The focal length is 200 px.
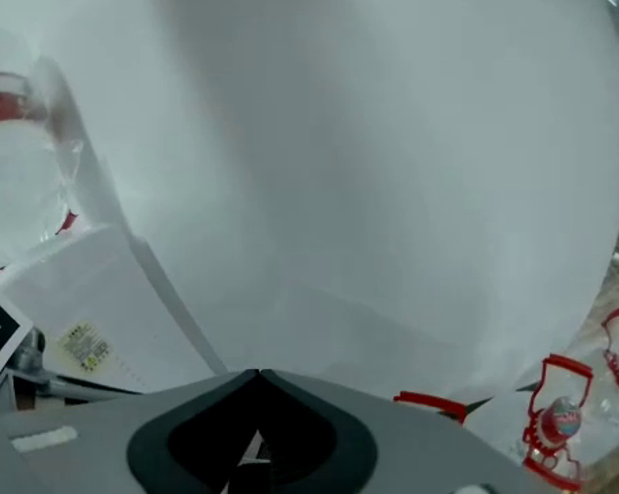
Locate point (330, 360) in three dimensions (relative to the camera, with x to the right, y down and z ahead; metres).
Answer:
(0.049, 0.223, 0.375)

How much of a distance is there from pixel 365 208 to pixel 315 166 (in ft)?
0.25

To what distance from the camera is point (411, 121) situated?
205mm

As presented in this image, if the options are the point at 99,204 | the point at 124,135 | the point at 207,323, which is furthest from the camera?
the point at 207,323

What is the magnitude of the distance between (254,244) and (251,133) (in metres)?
0.14

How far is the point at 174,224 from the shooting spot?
0.27 metres

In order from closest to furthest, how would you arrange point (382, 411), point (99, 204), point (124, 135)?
point (382, 411) < point (124, 135) < point (99, 204)

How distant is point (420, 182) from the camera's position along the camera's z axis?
23.1 cm

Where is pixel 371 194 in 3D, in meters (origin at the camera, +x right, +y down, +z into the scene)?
(0.072, -0.061, 0.242)

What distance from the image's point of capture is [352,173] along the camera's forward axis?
0.763ft

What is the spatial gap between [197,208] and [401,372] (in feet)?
1.60

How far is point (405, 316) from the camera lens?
0.32m

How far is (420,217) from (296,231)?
15.5cm

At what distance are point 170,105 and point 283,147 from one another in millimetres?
156

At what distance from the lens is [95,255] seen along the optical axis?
7.59 inches

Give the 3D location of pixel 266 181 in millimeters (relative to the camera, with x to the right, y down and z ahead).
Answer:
(-49, -80, 240)

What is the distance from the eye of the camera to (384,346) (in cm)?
34.8

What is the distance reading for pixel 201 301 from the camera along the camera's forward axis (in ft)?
1.09

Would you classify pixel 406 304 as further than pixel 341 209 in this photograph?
Yes

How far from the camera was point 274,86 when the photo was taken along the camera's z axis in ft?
0.64

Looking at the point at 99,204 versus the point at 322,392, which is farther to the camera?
the point at 99,204

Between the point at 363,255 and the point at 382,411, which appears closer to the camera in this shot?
the point at 382,411

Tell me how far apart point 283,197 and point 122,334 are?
1.010ft
